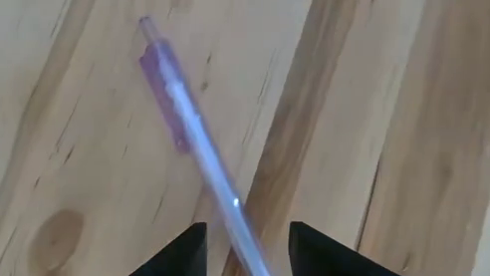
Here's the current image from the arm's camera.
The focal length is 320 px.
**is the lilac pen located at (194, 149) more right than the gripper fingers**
No

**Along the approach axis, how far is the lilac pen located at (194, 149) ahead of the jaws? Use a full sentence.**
Moving straight along its axis, the tool tip reaches the level of the lilac pen located at (194, 149) after 27mm.

